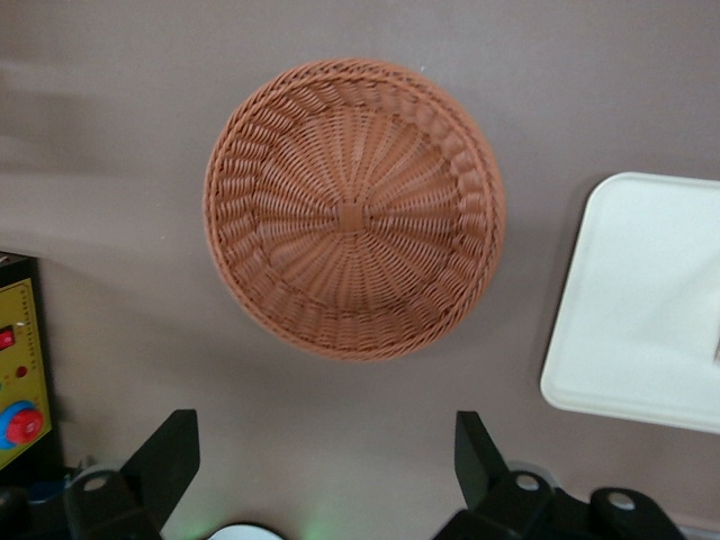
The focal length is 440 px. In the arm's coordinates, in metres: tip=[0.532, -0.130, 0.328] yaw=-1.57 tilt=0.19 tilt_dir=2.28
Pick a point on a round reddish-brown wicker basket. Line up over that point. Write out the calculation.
Round reddish-brown wicker basket: pixel (356, 201)
Going straight down, the gripper lands at: (393, 241)
Offset right in the image ≈ -0.039 m
Offset up in the image ≈ 0.040 m
Image right, in the arm's axes = (cos(yaw), sin(yaw)) = (cos(-1.57), sin(-1.57)) = (0.001, -1.000)
Image up, in the arm's axes = (-sin(yaw), cos(yaw)) = (1.000, 0.001)
Move = offset right × image right + offset up × image up = -0.039 × (0.001, -1.000) + 0.040 × (1.000, 0.001) = (0.040, 0.039) m
New position = tip + move = (0.532, -0.130) + (0.040, 0.039) = (0.572, -0.091) m
Distance to move = √(0.040² + 0.039²) = 0.056 m
Lined up before moving (within 0.02 m)? 0.056 ≥ 0.02, so no
